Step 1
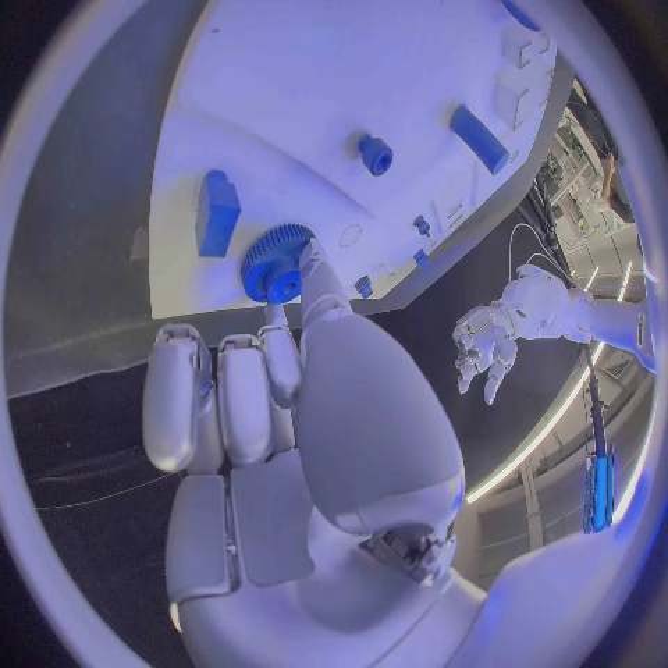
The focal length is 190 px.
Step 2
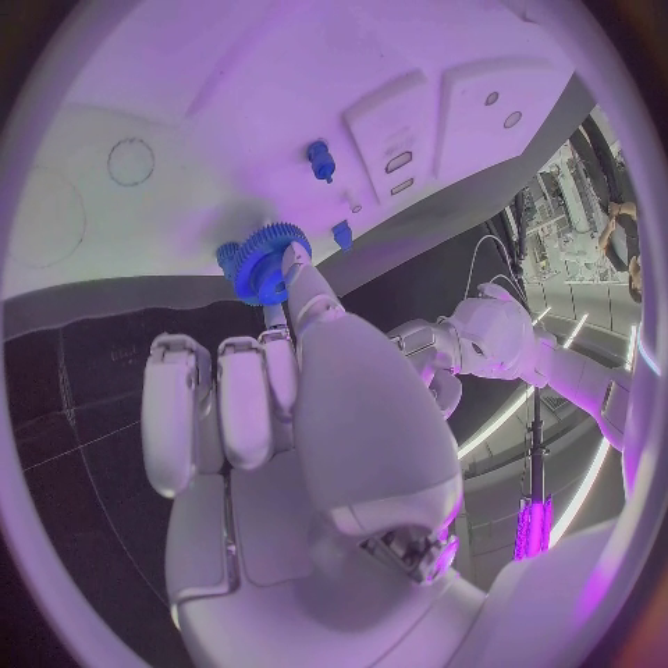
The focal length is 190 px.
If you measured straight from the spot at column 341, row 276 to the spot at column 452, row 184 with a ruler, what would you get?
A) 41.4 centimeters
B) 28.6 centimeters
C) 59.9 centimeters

B

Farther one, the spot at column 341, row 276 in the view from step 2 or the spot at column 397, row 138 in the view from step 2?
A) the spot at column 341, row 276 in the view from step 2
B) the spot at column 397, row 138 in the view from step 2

A

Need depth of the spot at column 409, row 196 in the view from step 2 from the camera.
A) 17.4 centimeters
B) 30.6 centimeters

A

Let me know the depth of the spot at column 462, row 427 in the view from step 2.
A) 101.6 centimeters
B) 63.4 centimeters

A

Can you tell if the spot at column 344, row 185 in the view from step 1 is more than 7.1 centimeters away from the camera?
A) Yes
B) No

A

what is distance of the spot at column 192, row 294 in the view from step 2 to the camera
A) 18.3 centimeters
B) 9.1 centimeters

A

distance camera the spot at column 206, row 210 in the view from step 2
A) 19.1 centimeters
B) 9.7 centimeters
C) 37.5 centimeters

B

